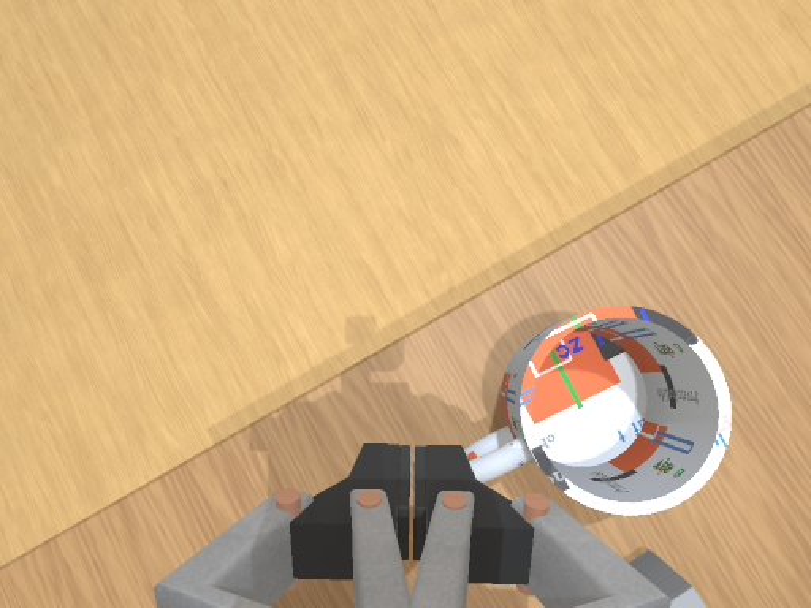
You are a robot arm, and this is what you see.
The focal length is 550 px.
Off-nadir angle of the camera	8 deg
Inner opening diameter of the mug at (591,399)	7cm
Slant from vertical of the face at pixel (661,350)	1 deg
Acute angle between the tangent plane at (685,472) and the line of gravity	1 deg
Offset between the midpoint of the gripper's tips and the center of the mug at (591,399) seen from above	8cm
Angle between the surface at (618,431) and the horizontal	0 deg
